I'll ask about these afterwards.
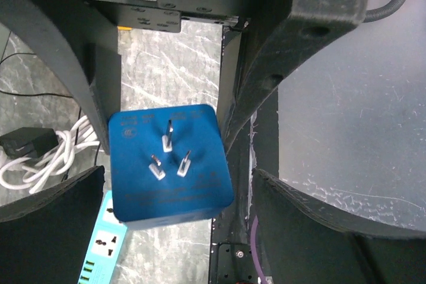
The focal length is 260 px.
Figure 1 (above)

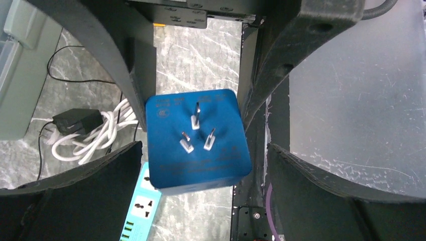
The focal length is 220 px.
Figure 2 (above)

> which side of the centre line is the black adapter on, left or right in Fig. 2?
left
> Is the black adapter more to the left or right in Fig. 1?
left
